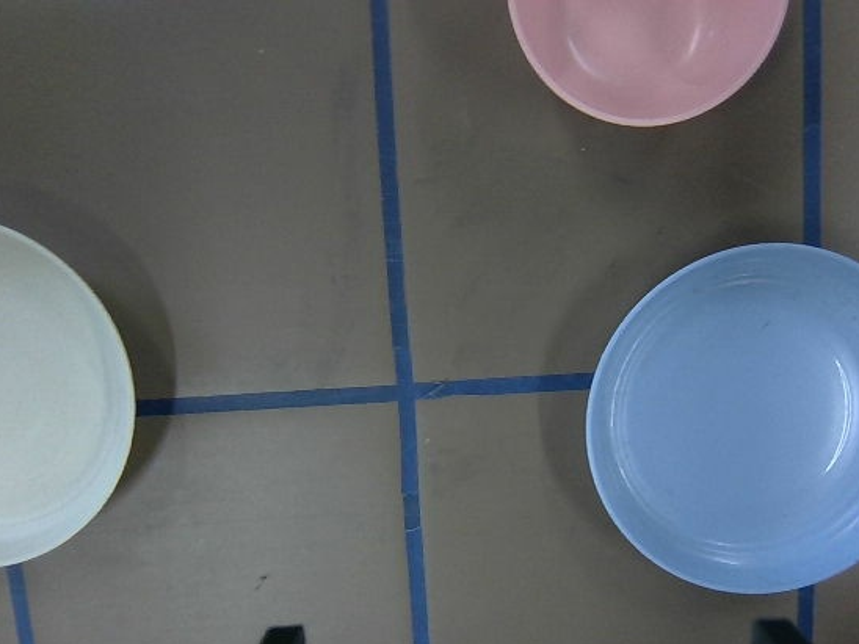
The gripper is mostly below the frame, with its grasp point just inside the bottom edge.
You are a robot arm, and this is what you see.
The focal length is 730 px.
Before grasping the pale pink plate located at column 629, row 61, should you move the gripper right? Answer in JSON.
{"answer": true}

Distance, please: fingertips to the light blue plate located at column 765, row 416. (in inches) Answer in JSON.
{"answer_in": 12.4}

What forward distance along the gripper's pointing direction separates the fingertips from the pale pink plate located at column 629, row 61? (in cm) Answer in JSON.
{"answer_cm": 26.3}

